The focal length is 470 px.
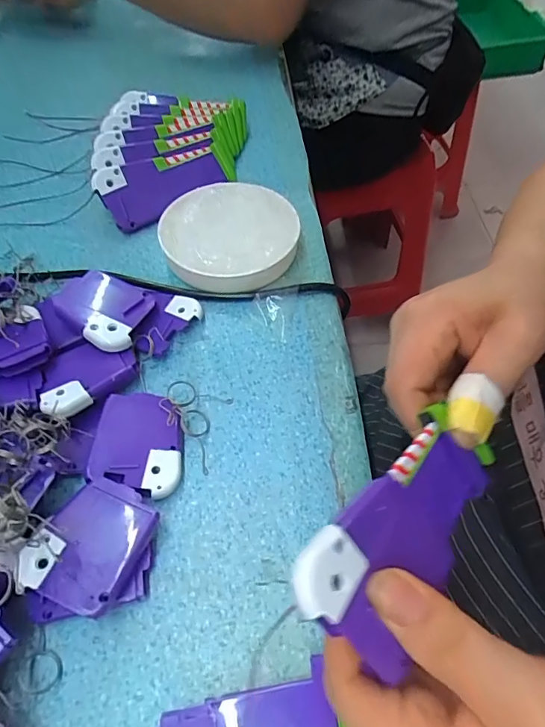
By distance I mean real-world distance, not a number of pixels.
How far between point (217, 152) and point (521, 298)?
0.308m

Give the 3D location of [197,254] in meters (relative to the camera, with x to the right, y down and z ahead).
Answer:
(-0.054, -0.079, 0.335)

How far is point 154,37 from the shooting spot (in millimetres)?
564

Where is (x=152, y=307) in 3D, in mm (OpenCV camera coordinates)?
(-83, -39, 323)

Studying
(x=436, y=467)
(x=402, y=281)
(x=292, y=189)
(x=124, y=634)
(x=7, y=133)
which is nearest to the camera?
(x=436, y=467)

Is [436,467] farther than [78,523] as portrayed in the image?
No

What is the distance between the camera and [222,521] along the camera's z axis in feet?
0.866

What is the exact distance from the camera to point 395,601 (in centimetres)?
15.7

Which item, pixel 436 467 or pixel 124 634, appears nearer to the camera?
pixel 436 467

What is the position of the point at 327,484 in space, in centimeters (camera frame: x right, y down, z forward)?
(3.2, 7.1, 27.4)

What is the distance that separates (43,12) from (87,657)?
2.474 ft

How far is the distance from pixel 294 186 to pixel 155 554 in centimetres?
32.3

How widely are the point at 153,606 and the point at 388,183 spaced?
2.698 feet

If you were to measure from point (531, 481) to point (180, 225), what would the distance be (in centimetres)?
29.7

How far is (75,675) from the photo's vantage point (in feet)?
0.740

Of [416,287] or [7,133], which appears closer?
[7,133]

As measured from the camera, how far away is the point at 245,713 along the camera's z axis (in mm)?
210

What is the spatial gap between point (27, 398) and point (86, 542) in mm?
98

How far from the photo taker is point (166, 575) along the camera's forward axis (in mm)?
249

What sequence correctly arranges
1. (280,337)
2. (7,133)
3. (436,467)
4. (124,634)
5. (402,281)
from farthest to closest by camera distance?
(402,281) > (7,133) > (280,337) > (124,634) > (436,467)

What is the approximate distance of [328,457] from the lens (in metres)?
0.284

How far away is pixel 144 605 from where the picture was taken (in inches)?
9.51

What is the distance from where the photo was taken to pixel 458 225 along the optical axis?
1.469m
